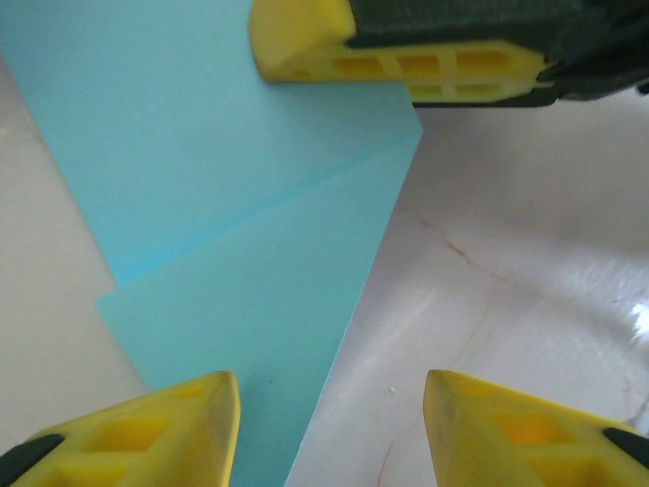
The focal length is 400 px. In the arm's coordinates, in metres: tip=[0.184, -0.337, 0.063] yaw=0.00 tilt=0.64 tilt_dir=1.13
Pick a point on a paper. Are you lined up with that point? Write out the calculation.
Paper: at (169, 139)
Spot straight below the gripper: (290, 359)
Gap right in the image ~ -0.040 m
Gap up in the image ~ 0.068 m
Image right, in the arm's axes = (cos(yaw), sin(yaw)) = (cos(0.00), sin(0.00)) = (1.000, 0.000)
Image up, in the arm's axes = (-sin(yaw), cos(yaw)) = (0.000, 1.000)
Move = gap right * image right + gap up * image up = -0.040 * (1.000, 0.000) + 0.068 * (0.000, 1.000) = (-0.040, 0.068) m
New position = tip + move = (0.184, -0.337) + (-0.040, 0.068) = (0.144, -0.269) m
Length of the move = sqrt((-0.040)**2 + 0.068**2) = 0.079 m
Lined up (within 0.02 m)? 0.079 >= 0.02, so no
